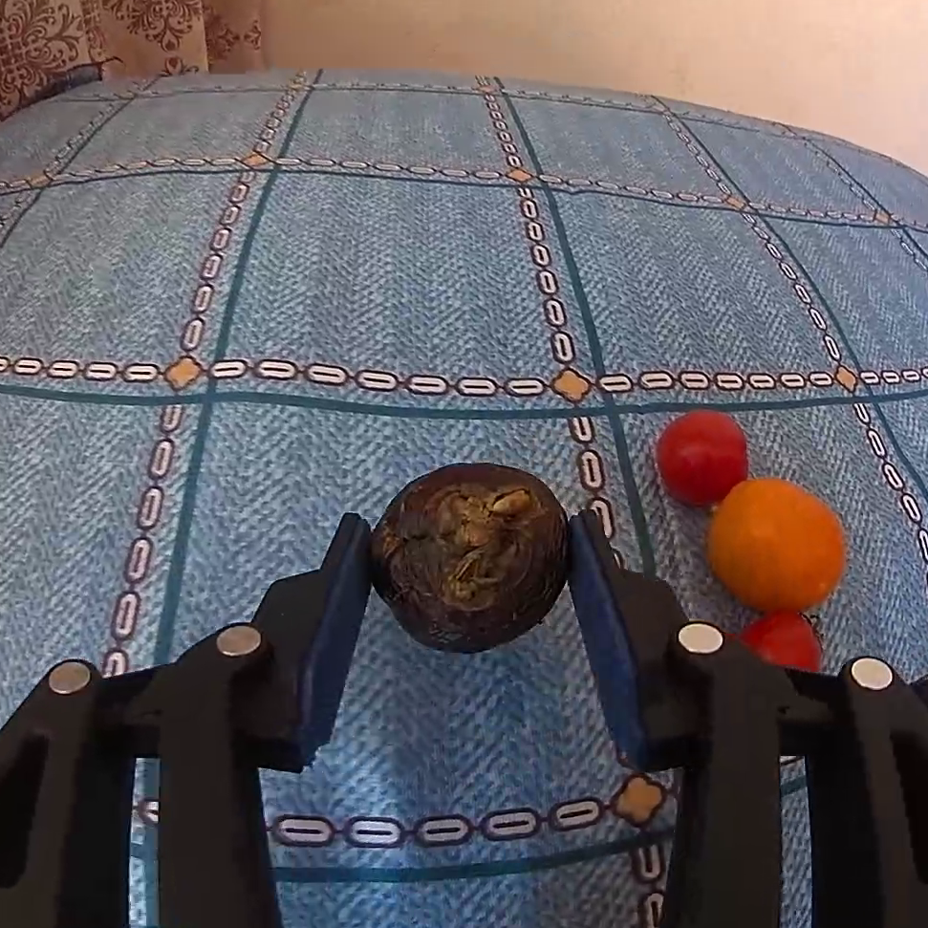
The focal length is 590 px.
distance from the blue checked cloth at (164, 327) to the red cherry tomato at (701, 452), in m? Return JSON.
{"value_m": 0.177}
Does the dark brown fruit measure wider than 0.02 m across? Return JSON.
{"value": true}
